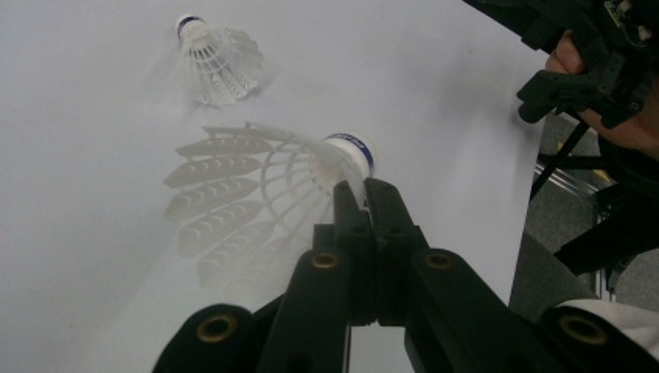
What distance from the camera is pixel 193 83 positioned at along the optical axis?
0.270 meters

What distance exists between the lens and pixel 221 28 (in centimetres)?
30.2

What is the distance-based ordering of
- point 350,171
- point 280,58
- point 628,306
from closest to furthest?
1. point 350,171
2. point 280,58
3. point 628,306

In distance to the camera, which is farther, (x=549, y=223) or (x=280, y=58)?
(x=549, y=223)

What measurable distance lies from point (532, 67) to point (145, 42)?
416 millimetres

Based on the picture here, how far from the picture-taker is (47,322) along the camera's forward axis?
183 mm

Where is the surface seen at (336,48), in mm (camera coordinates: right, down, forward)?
(6, -136, 332)

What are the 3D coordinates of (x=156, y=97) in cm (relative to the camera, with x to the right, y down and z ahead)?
(-13.3, -6.9, 25.7)

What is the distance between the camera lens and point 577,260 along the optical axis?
536 mm

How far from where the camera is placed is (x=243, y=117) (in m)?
0.271

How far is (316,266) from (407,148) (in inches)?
9.78

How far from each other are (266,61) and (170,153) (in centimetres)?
12.1

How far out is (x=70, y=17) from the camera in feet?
0.868

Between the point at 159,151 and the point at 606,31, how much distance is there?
0.339 m

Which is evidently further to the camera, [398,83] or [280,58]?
[398,83]

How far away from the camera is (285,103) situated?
0.945 feet

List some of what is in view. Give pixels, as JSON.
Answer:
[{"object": "shuttlecock", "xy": [257, 187]}]

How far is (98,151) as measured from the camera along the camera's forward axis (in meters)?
0.228
